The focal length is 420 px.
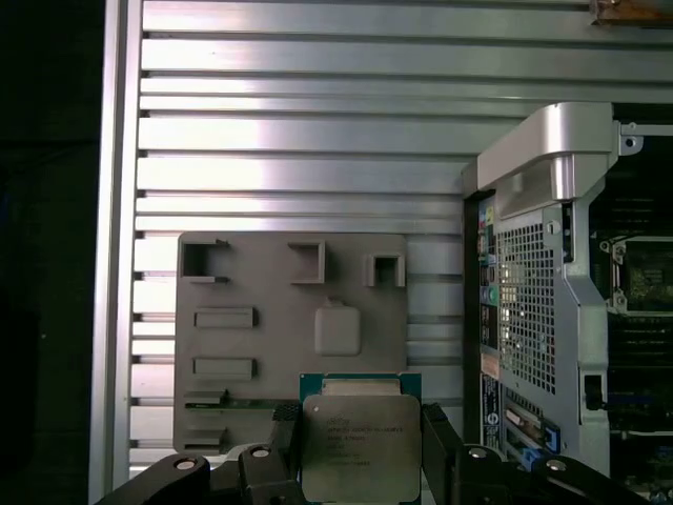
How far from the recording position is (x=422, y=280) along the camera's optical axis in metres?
0.407

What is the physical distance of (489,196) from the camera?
1.200 ft

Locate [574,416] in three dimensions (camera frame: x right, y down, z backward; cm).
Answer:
(13.9, 9.2, -23.9)

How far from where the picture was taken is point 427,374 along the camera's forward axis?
1.318 ft

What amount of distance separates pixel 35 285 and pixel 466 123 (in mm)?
1312

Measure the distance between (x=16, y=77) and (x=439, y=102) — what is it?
138.7 centimetres

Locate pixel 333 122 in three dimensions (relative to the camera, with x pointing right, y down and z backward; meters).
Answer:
(-0.001, -0.133, -0.413)

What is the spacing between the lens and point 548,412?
26.7cm

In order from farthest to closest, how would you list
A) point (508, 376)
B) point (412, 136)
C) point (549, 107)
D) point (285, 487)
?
point (412, 136)
point (508, 376)
point (549, 107)
point (285, 487)

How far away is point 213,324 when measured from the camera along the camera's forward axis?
384 millimetres

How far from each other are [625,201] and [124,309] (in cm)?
48.7

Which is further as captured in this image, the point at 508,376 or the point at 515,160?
the point at 508,376

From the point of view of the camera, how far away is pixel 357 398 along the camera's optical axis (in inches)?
5.87

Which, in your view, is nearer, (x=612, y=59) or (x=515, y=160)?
(x=515, y=160)

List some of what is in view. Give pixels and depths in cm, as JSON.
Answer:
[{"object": "cpu", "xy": [358, 426], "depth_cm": 14.9}]

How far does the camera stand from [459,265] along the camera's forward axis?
0.407m

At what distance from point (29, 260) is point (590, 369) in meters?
1.438

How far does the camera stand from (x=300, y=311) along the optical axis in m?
0.396
